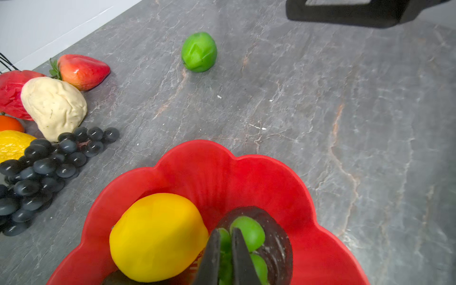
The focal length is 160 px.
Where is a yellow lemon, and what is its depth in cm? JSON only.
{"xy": [159, 235], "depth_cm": 12.9}
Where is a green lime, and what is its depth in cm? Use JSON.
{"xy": [198, 54], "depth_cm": 25.5}
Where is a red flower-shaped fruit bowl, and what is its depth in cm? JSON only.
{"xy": [198, 171], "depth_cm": 18.3}
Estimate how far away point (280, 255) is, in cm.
9.9
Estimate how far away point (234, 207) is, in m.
0.185
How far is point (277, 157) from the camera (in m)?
0.210
